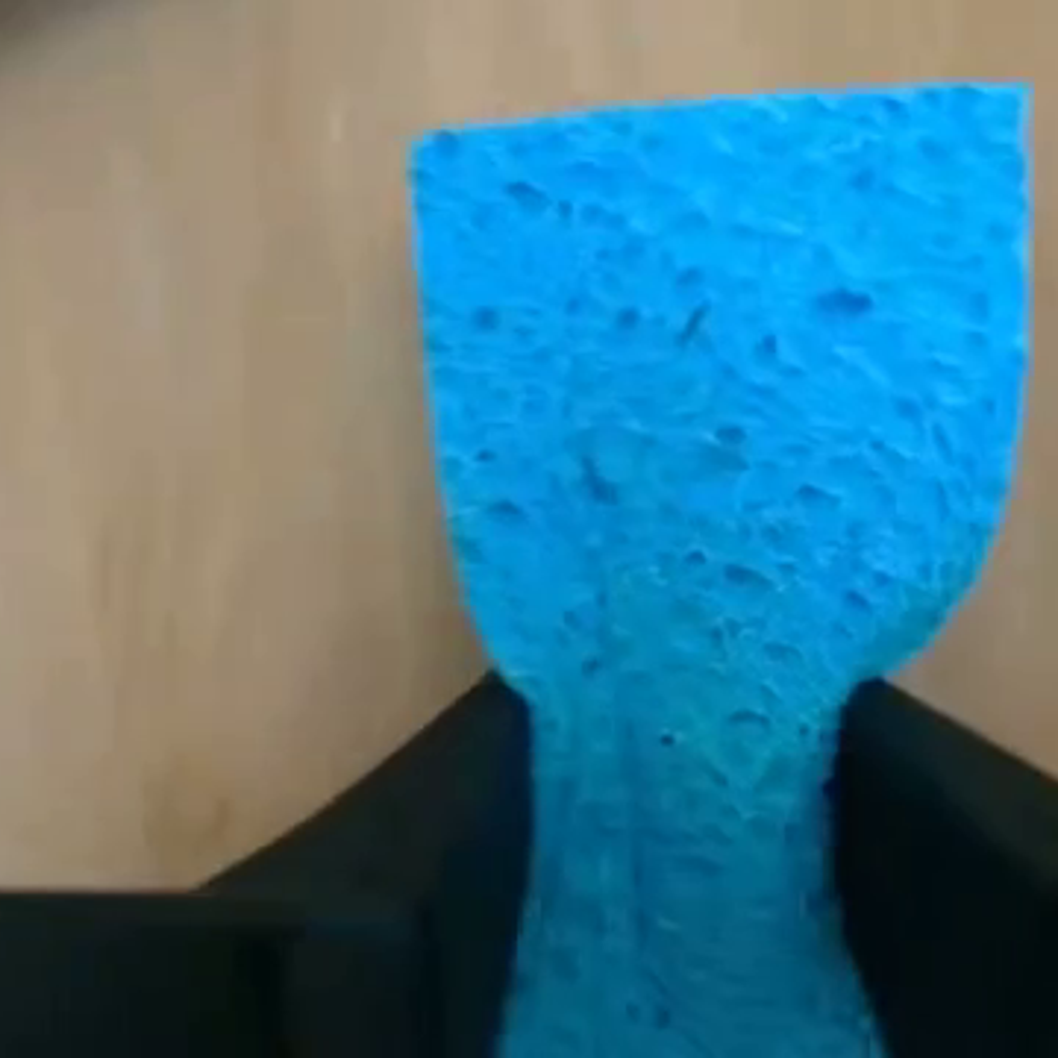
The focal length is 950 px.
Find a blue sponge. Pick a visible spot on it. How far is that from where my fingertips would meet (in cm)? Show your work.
Where the fingertips would meet: pixel (659, 694), depth: about 10.9 cm
Blue sponge: pixel (721, 442), depth: about 8.4 cm
Ahead = object depth - fingertip depth = 8.4 - 10.9 = -2.5 cm
Right of the fingertips: about 0.3 cm
Down from the fingertips: about -2.7 cm
Distance = sqrt(ahead^2 + right^2 + down^2) = sqrt((-2.5)^2 + 0.3^2 + (-2.7)^2) = 3.7 cm
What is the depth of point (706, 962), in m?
0.09
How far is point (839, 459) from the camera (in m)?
0.08
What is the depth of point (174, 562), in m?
0.10
